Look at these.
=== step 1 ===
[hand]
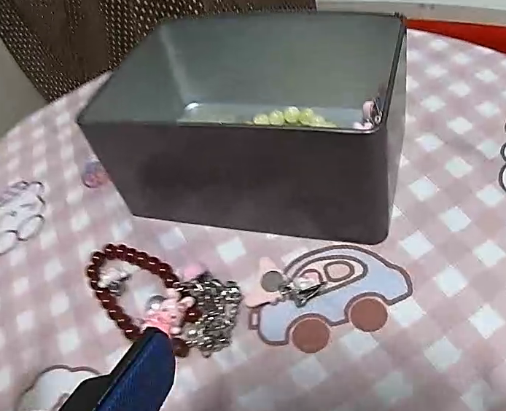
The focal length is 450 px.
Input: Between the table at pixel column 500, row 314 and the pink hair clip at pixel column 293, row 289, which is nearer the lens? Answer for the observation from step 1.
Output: table
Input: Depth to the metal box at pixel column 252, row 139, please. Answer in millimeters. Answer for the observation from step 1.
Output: 171
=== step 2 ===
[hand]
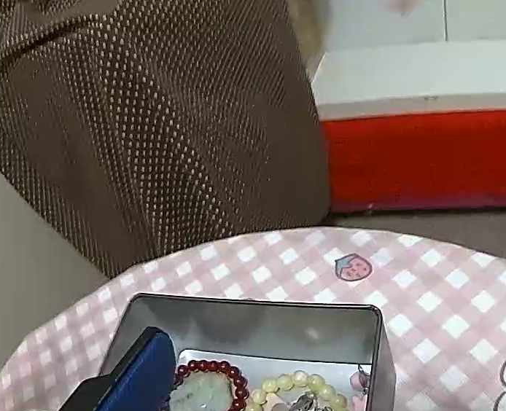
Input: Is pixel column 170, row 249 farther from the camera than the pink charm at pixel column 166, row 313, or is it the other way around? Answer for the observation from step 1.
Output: pixel column 170, row 249
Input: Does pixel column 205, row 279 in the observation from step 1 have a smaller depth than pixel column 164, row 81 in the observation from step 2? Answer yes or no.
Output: yes
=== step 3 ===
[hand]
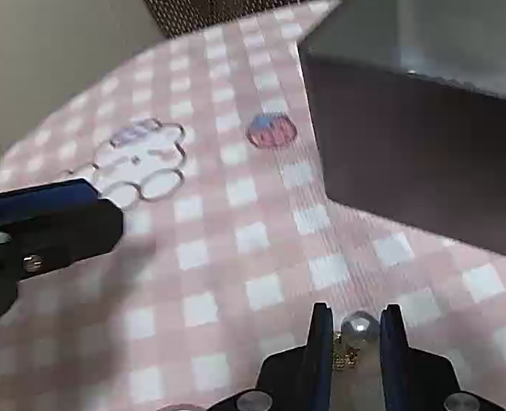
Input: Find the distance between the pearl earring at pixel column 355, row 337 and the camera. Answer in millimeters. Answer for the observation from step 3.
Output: 135
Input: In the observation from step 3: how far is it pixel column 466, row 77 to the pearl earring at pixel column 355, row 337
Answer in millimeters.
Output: 140
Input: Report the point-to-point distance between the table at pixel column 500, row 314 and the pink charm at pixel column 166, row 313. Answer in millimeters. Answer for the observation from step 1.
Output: 143
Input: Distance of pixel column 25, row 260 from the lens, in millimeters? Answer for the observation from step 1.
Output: 249
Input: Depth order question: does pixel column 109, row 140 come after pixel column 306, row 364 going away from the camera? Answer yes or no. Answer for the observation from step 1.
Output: yes
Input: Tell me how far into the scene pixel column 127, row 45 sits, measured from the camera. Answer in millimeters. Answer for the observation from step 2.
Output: 561
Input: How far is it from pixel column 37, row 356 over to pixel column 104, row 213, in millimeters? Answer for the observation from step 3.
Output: 75
